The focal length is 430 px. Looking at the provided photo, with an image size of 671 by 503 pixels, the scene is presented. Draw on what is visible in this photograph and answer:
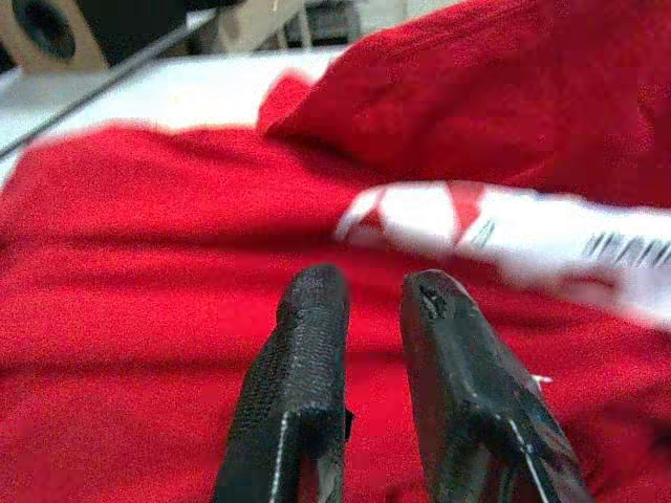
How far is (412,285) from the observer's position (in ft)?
0.28

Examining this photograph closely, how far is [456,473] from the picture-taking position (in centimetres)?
6.2

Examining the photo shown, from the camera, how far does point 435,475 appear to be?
0.07 meters

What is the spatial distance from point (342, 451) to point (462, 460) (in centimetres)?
1.7

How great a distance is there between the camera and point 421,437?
0.07 metres

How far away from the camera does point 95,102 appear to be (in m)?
0.63

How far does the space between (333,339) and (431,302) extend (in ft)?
0.06

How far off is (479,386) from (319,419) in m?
0.02

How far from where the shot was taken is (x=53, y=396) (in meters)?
0.17

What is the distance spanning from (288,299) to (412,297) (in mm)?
24

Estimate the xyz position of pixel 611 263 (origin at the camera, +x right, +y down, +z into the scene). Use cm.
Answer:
(9.8, 0.3, 15.2)

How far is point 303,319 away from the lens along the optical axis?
7.0cm

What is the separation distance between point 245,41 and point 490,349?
42.85 inches

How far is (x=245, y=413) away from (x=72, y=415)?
0.15 meters

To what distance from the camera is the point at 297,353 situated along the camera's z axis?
0.209ft

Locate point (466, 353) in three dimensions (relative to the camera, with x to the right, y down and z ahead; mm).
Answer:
(19, 15, 64)

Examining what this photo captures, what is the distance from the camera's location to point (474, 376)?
0.200 ft

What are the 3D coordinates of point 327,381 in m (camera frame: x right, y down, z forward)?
(-0.001, 0.018, 0.061)
